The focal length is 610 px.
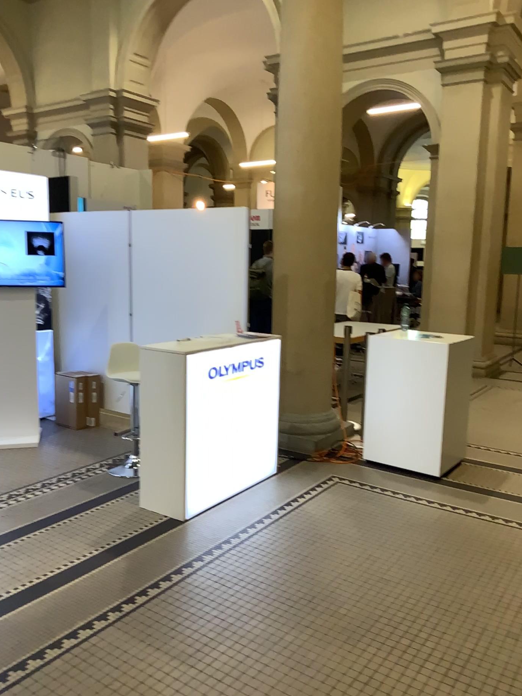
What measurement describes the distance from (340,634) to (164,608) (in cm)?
77

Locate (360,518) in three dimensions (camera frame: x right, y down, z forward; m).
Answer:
(0.60, 1.03, 3.66)

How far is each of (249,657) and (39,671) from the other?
0.79 m

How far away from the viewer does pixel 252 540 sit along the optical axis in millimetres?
3339

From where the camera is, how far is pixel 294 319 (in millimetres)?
4933

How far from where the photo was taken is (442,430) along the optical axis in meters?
4.31

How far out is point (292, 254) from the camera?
4.84 meters

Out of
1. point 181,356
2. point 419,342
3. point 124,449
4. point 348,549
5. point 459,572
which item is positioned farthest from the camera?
point 124,449

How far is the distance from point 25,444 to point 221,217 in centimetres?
245

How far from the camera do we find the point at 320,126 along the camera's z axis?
4.76 m

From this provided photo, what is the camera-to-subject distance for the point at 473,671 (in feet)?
7.57

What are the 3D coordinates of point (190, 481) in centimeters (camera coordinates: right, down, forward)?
(-42, 79, 358)

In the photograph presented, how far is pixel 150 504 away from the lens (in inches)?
146

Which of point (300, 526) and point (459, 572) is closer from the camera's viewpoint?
point (459, 572)

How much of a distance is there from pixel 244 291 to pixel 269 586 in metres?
2.42

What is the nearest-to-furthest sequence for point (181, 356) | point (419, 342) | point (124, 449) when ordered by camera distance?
point (181, 356) → point (419, 342) → point (124, 449)

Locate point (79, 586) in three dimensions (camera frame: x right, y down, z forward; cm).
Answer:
(-85, 111, 283)

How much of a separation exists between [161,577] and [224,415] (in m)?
1.19

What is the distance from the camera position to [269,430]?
4308 mm

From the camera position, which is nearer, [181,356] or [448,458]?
[181,356]

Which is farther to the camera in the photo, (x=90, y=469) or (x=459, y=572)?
(x=90, y=469)

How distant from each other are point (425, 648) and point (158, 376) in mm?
1989

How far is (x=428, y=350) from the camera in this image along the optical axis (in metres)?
4.29
